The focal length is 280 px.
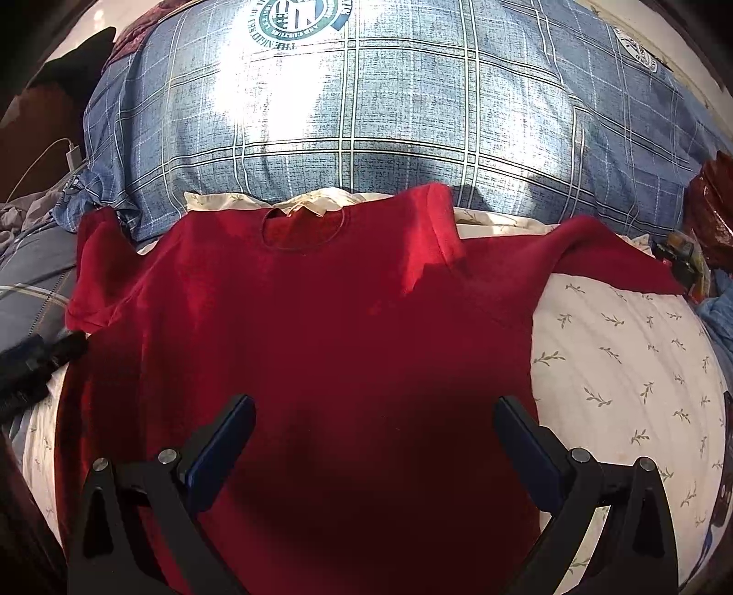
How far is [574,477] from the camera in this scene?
2.11 inches

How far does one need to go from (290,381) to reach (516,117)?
1.237ft

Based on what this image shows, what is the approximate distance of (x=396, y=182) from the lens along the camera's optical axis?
32.5cm

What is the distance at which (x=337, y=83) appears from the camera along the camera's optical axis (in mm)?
265

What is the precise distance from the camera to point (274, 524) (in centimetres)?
9.4

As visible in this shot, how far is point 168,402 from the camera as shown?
13.5 cm

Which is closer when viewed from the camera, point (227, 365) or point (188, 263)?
point (227, 365)

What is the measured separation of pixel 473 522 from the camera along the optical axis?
0.330 ft

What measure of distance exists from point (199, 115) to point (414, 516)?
500 millimetres

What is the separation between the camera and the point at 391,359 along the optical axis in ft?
0.535

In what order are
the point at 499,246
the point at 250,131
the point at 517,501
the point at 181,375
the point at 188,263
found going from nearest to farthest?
the point at 517,501, the point at 181,375, the point at 188,263, the point at 499,246, the point at 250,131

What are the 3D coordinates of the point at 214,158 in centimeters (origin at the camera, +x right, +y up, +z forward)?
(-21.9, 21.5, 30.7)

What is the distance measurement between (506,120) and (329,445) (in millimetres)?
383

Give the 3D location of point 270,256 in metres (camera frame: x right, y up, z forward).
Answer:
(-0.086, 0.047, 0.228)

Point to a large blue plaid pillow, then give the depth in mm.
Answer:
(390, 115), 279 mm

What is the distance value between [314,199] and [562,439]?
34.9 cm

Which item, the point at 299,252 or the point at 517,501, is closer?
the point at 517,501

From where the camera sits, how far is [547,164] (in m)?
0.273

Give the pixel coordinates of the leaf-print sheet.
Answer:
(642, 366)
